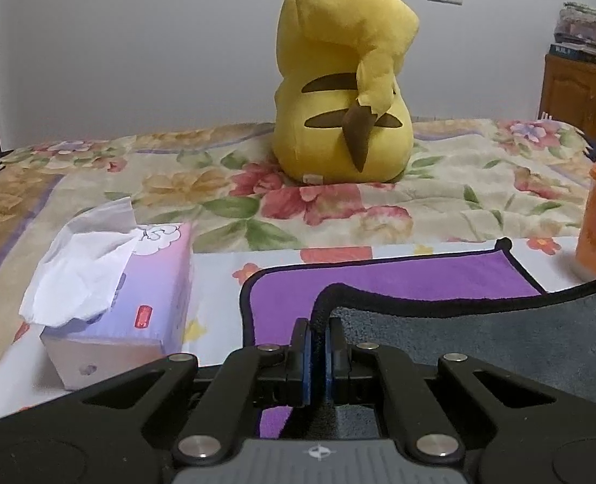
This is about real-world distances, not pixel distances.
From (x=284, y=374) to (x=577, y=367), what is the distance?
0.20 meters

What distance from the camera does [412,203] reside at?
0.60 m

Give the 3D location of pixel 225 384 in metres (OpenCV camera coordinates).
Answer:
(-0.016, 0.030, 0.082)

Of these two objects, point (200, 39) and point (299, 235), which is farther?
point (200, 39)

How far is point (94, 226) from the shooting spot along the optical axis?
312mm

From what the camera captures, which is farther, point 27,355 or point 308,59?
point 308,59

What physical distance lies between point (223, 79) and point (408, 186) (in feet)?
3.78

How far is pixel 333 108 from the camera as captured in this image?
0.59 metres

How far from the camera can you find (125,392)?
0.08 m

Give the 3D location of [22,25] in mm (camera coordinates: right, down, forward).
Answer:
(-1189, -903, 1225)

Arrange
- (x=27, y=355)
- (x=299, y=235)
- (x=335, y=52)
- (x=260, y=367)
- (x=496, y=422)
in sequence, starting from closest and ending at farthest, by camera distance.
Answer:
(x=496, y=422), (x=260, y=367), (x=27, y=355), (x=299, y=235), (x=335, y=52)

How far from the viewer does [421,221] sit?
54.4 centimetres

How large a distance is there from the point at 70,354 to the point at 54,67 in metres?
1.64

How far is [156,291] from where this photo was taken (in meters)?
0.28

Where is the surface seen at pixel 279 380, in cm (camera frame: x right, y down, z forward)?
(-0.5, 3.3, 9.3)

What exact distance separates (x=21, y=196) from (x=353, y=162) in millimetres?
548

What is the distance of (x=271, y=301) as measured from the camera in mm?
358

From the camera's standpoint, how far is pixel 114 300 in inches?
10.22

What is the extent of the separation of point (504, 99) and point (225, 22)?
1.33 metres

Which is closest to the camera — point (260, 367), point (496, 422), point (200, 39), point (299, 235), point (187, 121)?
point (496, 422)

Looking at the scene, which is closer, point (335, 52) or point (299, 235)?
point (299, 235)

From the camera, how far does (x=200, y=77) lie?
58.81 inches

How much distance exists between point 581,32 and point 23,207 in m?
2.10
